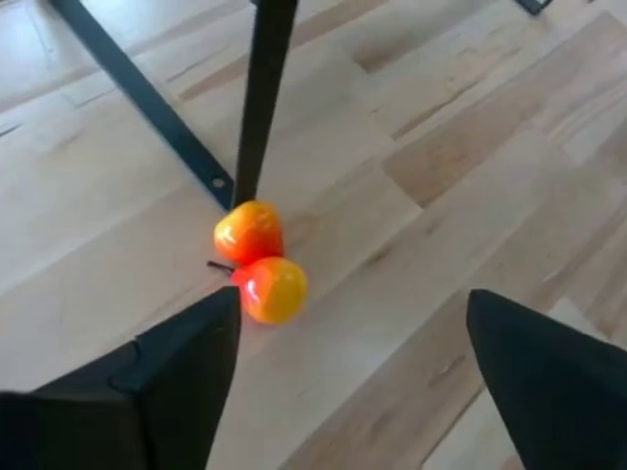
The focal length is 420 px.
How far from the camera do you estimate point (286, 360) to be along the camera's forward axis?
197mm

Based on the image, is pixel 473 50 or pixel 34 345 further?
pixel 473 50

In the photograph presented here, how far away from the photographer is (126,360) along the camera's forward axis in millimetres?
66

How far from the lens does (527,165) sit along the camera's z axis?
0.275 m

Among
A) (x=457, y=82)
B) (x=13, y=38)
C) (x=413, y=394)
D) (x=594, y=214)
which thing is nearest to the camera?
(x=413, y=394)

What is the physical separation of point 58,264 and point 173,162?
7.4 cm

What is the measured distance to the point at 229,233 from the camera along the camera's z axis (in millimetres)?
192

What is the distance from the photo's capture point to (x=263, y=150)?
0.175 m

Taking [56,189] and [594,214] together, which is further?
[594,214]

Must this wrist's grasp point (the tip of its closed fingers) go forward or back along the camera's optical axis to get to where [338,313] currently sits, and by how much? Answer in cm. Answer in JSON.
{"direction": "forward", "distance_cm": 10.1}

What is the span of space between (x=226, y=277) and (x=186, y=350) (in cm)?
13.7

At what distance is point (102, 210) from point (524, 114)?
0.274m

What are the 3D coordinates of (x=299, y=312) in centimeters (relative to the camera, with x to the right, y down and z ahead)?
(-0.7, 3.8, 20.7)

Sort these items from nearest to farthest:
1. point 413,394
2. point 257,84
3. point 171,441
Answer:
1. point 171,441
2. point 257,84
3. point 413,394

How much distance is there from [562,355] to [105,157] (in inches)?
8.61

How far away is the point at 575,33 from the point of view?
1.123ft

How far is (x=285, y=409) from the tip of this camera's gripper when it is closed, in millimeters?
101

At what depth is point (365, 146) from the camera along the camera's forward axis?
0.254m

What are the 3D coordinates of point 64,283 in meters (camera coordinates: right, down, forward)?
(-0.113, 0.022, 0.190)

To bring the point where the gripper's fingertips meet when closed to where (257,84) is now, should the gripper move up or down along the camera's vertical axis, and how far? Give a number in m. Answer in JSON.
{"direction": "up", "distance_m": 0.068}

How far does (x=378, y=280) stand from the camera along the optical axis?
0.728 ft

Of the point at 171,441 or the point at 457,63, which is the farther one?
the point at 457,63

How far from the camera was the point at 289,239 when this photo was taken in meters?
0.221

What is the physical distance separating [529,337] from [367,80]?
9.14 inches

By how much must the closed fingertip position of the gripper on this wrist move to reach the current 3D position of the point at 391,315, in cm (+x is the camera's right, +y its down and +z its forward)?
(3.0, 2.1, 10.6)

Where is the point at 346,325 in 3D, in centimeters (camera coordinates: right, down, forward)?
(1.6, 4.5, 20.9)

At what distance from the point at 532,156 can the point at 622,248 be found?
8.0 cm
